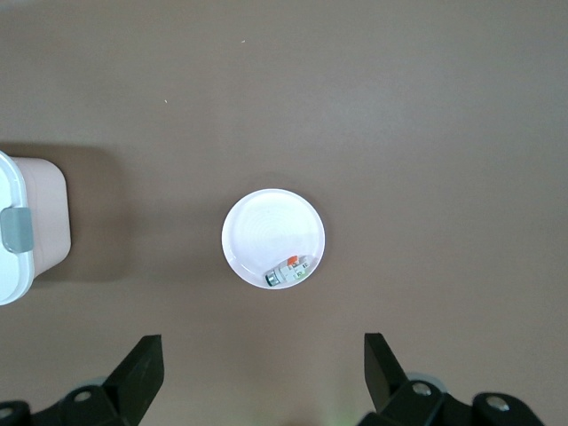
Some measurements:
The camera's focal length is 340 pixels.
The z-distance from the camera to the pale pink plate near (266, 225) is 62.5 cm.
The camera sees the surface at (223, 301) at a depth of 65.7 cm.
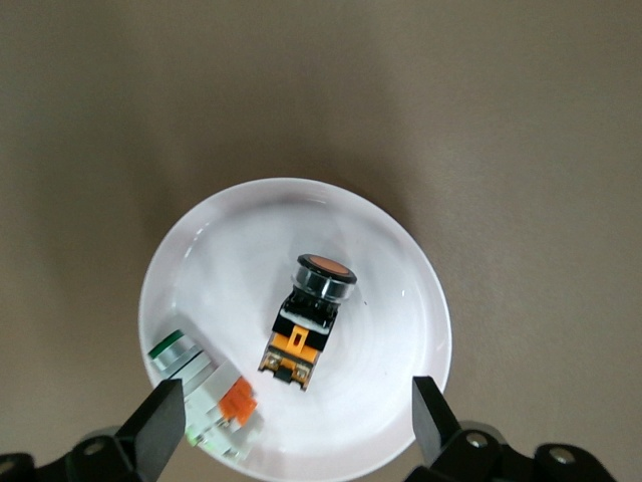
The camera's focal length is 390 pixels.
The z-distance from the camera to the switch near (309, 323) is 19.8 cm.
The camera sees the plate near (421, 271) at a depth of 21.4 cm.
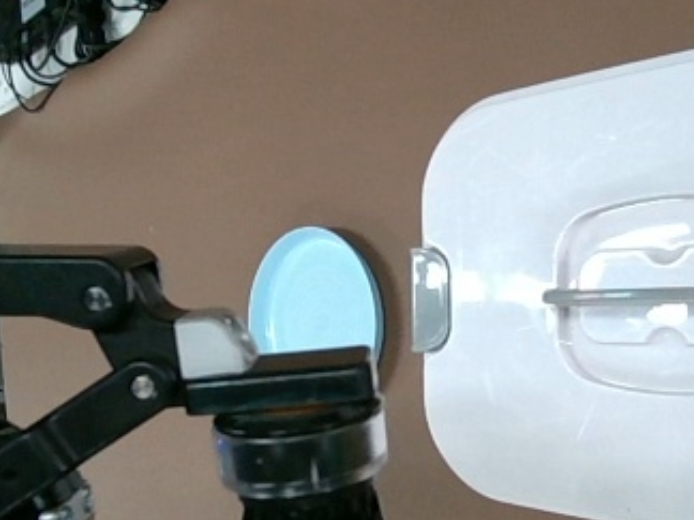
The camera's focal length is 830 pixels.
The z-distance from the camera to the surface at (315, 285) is 79.2 cm.
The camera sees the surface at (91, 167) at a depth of 113.9 cm.
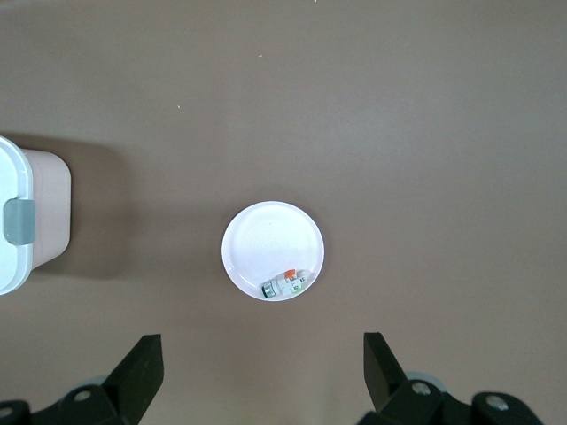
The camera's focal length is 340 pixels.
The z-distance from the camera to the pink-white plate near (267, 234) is 62.8 cm.
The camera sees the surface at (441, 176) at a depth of 60.7 cm.
